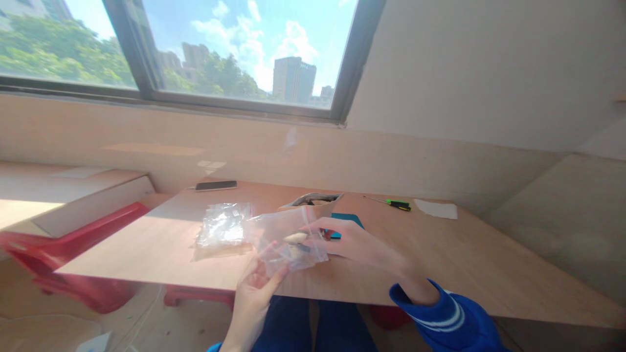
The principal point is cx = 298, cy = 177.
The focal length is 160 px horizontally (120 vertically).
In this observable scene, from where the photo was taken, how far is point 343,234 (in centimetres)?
22.6

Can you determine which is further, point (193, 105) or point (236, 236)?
point (193, 105)

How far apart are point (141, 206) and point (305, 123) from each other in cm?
89.0

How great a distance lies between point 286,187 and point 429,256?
0.571 m

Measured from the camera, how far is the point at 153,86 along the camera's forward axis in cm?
56.2

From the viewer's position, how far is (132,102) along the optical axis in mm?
595

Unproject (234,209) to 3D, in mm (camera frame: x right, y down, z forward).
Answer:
(-202, 134, 493)

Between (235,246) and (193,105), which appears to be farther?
(193,105)

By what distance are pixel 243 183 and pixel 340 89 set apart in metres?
0.623

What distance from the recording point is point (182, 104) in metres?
0.581

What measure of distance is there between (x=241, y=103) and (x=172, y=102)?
0.859 feet

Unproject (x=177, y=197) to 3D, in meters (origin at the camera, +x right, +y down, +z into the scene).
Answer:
(-0.464, 0.102, 0.595)

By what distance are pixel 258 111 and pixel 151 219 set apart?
58.3 centimetres

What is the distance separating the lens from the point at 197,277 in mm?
329

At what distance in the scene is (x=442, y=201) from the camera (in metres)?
0.731

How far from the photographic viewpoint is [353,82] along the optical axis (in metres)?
0.513

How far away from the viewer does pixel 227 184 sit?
70.1cm

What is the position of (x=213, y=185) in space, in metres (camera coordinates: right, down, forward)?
(-0.373, 0.050, 0.681)

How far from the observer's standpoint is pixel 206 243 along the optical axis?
0.387 meters

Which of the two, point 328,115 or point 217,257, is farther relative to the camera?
point 328,115

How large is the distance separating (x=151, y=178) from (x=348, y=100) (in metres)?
0.998
